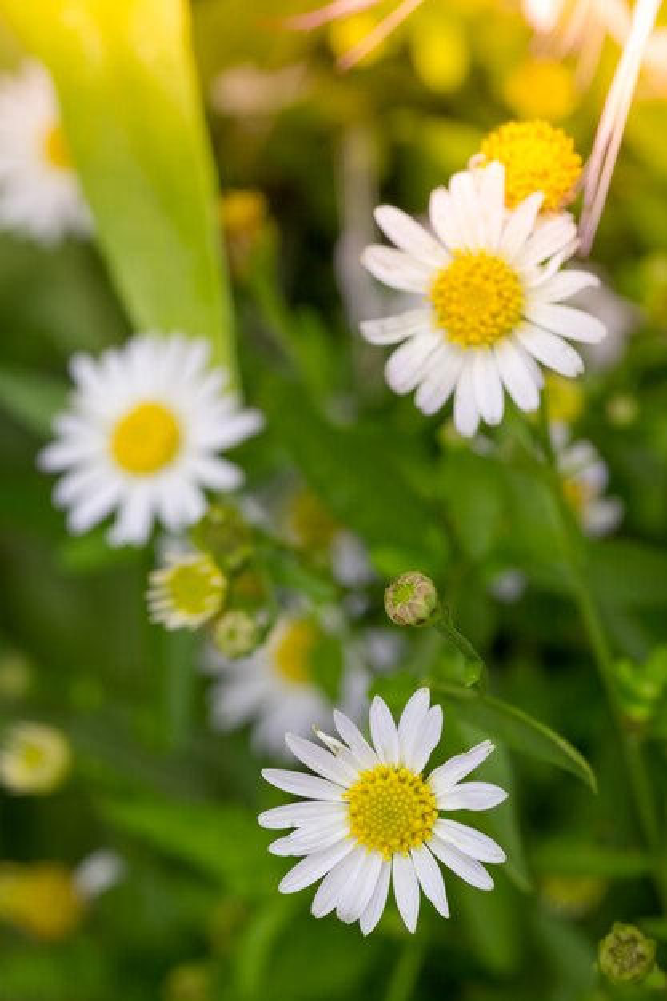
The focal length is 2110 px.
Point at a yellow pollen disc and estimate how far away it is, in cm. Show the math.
Position in the image: (535, 162)
Endpoints: (493, 131), (575, 192)
Span in the image = sqrt((575 - 493)**2 + (192 - 131)**2) = 102 px
Physical span ~ 1.2 cm
Depth = focal length * physical span / span in the image = 2110 * 1.2 / 102 = 24.8 cm
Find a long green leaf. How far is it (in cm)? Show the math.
Position in the image: (519, 731)
Endpoints: (435, 683), (594, 774)
Span in the image = sqrt((594 - 435)**2 + (774 - 683)**2) = 183 px
Physical span ~ 2.1 cm
Depth = focal length * physical span / span in the image = 2110 * 2.1 / 183 = 24.2 cm
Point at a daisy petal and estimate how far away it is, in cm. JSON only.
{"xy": [407, 889], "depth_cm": 23.1}
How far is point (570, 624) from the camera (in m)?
0.335
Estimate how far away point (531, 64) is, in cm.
36.1
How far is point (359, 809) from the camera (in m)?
0.234
